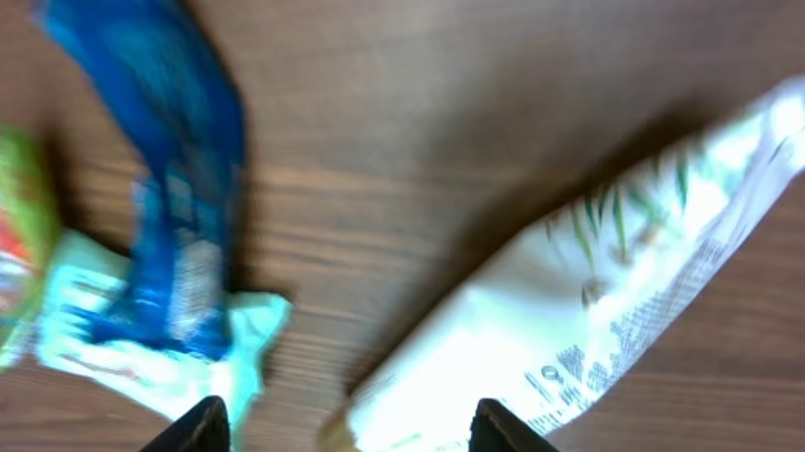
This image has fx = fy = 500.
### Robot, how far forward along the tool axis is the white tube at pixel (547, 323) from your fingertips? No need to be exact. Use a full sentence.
Along the tool axis, the white tube at pixel (547, 323) sits beyond the tool tip by 6 cm.

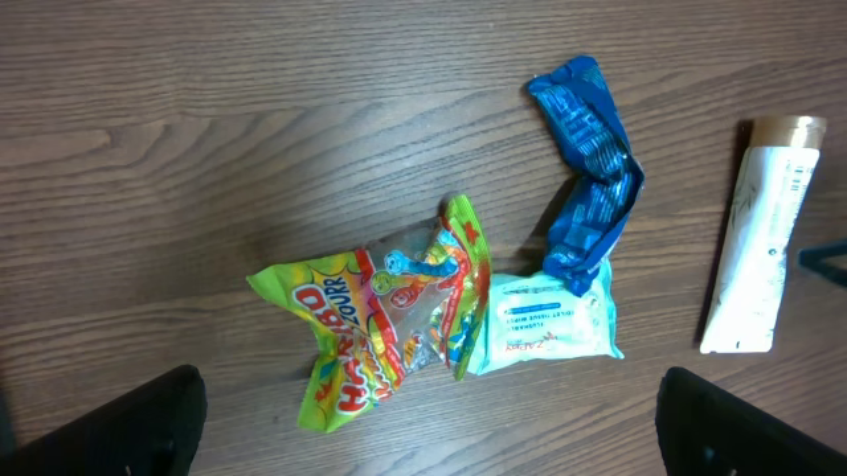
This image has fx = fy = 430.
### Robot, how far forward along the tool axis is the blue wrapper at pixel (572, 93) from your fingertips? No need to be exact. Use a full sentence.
Along the tool axis, the blue wrapper at pixel (572, 93) sits beyond the tool tip by 26 cm.

